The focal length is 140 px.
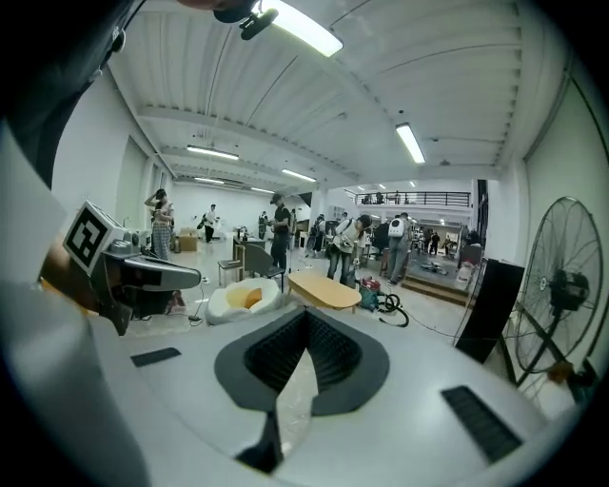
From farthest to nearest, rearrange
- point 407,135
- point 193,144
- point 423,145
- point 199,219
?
point 199,219 > point 193,144 > point 423,145 > point 407,135

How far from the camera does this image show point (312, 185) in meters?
5.478

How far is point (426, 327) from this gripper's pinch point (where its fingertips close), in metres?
2.417

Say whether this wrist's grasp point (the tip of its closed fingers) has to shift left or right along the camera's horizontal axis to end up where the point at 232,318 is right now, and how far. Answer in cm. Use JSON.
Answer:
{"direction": "left", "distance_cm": 72.2}

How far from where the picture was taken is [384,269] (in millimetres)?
3592

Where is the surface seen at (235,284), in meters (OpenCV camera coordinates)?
(-1.052, 0.680, 1.915)

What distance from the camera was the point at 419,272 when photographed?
3.208m

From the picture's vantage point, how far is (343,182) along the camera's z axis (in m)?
4.737

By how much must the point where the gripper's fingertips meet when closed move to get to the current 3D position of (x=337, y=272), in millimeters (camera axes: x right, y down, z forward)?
(777, 851, 3585)

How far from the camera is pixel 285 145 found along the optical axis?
9.205 ft

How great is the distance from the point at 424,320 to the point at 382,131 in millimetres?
3137

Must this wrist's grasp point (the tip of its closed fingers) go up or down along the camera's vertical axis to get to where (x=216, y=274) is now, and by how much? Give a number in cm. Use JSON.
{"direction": "down", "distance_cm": 70.4}

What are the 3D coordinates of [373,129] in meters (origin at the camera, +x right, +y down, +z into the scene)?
(1.132, -1.876, 2.029)

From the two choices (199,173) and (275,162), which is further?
(199,173)

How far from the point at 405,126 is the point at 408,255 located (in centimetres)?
293.0

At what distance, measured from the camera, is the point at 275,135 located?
2592mm

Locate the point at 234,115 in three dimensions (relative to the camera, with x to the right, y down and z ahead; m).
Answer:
(-1.274, -2.130, 1.897)

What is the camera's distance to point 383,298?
227.3 cm

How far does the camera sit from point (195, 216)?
5158 millimetres

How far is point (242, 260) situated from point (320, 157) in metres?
3.026

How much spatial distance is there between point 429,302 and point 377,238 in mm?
2574

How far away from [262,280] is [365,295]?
1.545 meters

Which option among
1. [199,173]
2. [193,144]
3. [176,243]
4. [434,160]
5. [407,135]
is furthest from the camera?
[199,173]

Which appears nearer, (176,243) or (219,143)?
(219,143)

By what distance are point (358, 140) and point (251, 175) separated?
4.215 meters

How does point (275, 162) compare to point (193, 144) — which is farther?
point (275, 162)

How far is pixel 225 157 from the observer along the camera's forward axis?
3.547 meters
